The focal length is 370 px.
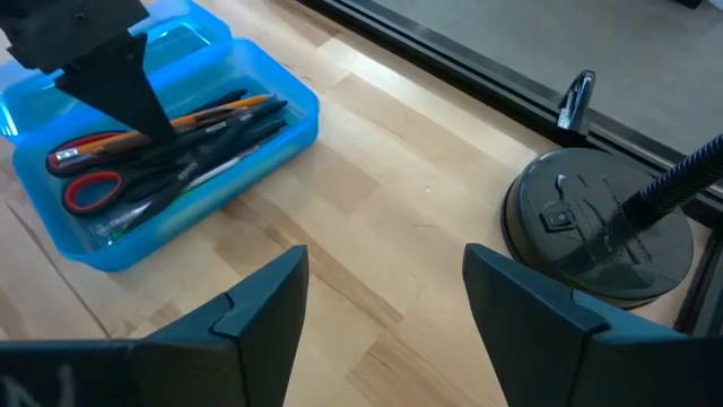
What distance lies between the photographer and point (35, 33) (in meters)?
0.167

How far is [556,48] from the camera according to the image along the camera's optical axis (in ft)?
6.183

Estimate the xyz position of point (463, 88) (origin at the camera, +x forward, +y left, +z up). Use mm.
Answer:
(366, -104, 113)

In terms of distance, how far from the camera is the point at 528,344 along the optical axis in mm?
76

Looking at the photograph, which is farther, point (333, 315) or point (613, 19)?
point (613, 19)

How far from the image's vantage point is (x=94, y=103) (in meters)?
0.225

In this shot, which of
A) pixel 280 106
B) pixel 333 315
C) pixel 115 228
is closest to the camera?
pixel 333 315

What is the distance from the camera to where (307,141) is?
0.322m

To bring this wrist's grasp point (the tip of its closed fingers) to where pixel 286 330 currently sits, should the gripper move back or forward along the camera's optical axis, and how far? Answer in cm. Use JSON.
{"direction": "back", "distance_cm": 2.8}

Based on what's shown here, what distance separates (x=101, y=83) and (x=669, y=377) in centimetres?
28.3

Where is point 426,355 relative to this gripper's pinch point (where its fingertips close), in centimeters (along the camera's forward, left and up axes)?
(13.3, -3.4, -8.2)

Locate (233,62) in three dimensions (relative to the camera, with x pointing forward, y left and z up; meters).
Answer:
(0.373, 0.128, 0.142)

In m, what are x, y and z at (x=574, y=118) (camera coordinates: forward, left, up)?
(0.314, -0.185, 0.072)

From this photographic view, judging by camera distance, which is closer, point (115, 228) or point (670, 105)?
point (115, 228)

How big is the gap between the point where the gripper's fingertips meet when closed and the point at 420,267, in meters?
0.171

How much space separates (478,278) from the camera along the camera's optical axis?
99mm

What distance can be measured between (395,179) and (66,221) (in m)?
0.260

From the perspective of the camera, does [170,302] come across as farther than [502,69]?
No

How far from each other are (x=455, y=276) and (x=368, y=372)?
3.60 inches

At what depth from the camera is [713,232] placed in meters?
0.285

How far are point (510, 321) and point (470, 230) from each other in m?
0.213

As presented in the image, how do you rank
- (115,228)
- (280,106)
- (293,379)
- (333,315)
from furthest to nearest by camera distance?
(280,106) → (115,228) → (333,315) → (293,379)

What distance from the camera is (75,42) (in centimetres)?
19.3

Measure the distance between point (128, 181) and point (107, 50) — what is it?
0.357 ft

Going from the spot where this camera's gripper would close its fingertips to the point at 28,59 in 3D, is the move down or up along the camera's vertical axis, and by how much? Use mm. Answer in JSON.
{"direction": "up", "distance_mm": 87}

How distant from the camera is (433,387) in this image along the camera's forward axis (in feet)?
0.763

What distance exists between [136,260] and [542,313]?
28.0cm
